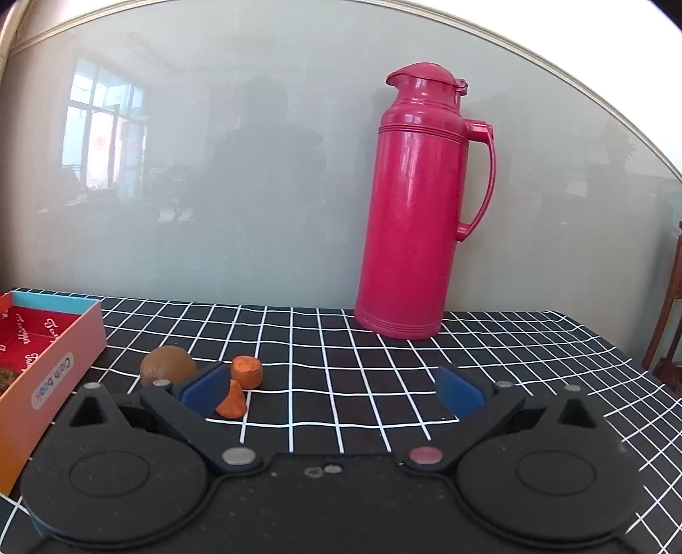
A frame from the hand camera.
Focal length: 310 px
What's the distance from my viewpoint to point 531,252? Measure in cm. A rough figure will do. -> 57 centimeters
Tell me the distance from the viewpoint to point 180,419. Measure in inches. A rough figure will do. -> 3 inches
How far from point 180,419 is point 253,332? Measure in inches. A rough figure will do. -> 14 inches
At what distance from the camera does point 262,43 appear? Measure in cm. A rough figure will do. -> 40 centimeters
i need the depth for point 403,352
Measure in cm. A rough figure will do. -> 40 centimeters
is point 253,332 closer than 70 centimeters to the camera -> Yep
